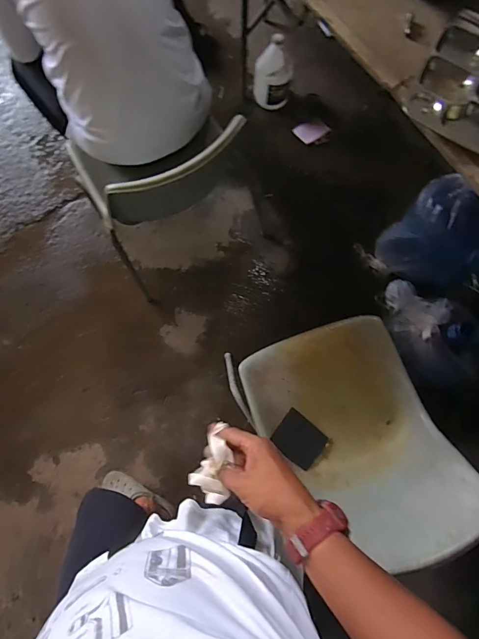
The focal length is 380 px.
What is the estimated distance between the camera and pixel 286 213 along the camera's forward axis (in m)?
1.56

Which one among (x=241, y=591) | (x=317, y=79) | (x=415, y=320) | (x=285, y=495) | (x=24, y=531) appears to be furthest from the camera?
(x=317, y=79)

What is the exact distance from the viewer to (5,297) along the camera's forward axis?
1.51 metres

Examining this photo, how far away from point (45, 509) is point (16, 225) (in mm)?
1135

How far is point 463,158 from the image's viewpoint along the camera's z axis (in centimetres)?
81.9

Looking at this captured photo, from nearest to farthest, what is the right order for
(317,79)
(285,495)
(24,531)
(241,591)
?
(241,591) < (285,495) < (24,531) < (317,79)

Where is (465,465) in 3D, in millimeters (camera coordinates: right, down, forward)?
(495, 321, 829)

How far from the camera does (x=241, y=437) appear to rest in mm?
505

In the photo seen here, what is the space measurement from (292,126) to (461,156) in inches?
40.97

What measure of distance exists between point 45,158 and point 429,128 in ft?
5.04

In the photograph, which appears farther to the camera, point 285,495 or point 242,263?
point 242,263

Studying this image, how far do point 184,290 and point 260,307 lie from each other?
1.044 ft

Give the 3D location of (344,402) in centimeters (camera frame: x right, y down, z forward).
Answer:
(31.1, 24.4, 111.3)

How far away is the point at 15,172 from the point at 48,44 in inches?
37.18

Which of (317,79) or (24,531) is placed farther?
(317,79)

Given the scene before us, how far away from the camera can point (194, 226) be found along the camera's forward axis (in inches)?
61.84

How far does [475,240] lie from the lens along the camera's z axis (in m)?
1.25

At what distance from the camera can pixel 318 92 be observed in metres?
1.71

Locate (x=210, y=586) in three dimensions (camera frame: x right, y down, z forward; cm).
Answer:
(-2.7, 24.9, 35.1)

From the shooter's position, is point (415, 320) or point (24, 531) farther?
point (24, 531)

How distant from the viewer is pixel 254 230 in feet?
5.18

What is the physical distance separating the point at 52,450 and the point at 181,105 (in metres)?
1.24

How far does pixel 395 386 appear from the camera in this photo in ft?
3.58
